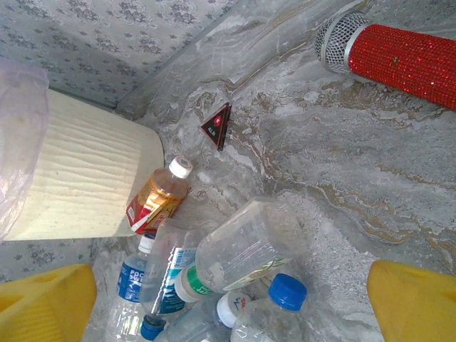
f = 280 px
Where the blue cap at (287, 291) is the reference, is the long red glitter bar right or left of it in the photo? right
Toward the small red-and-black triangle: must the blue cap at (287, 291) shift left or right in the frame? left
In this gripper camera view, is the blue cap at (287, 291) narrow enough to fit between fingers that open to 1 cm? no
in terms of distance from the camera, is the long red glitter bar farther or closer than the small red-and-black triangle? closer
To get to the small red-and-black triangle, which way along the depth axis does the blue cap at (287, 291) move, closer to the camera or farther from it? farther
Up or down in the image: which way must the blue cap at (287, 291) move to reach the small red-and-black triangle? up
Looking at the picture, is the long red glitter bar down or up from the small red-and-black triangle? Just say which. up
